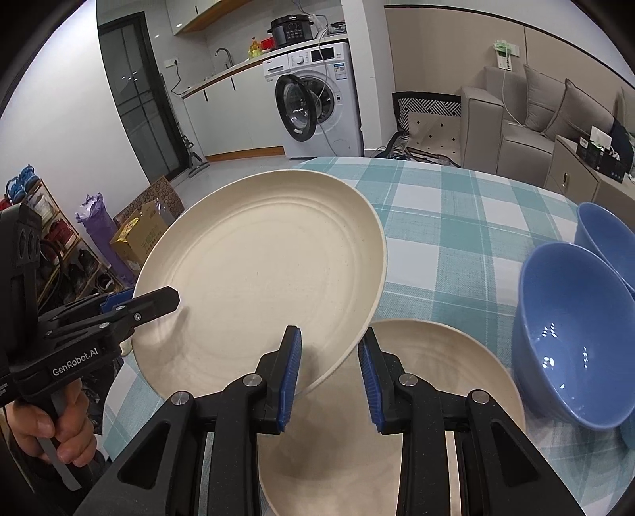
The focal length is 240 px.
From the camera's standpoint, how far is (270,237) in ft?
0.600

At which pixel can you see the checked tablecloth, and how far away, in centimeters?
(456,222), 31.0 centimeters

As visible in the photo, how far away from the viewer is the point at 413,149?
154.6 centimetres

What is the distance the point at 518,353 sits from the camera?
0.129 m

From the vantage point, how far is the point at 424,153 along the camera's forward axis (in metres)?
1.487

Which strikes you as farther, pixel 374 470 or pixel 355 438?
pixel 355 438

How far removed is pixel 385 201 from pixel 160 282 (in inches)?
12.83

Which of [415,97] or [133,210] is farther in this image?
[415,97]

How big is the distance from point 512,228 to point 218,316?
386 mm

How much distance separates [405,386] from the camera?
73 millimetres

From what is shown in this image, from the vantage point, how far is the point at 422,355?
0.612 ft

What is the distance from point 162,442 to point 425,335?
7.54 inches

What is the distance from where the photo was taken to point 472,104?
0.764 m

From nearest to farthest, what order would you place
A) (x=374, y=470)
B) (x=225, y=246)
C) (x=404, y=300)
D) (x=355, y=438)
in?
(x=374, y=470), (x=355, y=438), (x=225, y=246), (x=404, y=300)

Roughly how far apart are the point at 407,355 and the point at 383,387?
0.129 metres

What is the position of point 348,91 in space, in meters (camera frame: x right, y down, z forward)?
(0.117, -1.111, 1.163)

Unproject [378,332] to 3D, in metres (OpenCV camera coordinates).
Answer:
(0.040, 0.047, 0.195)

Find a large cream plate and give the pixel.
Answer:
(261, 273)

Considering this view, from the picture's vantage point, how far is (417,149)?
154.5 centimetres
